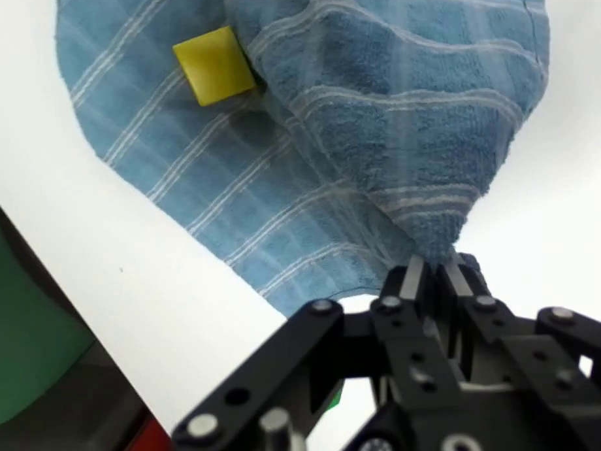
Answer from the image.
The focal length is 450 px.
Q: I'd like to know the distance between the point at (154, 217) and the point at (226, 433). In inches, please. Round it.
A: Approximately 20 in.
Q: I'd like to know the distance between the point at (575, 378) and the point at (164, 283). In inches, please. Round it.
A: Approximately 23 in.
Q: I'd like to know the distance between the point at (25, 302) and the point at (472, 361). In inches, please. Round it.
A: Approximately 46 in.
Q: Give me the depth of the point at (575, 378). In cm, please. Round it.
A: Maybe 8 cm.
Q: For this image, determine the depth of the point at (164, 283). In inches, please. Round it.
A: It's roughly 24 in from the lens.
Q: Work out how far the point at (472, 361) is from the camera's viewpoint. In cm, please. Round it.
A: Looks like 12 cm.
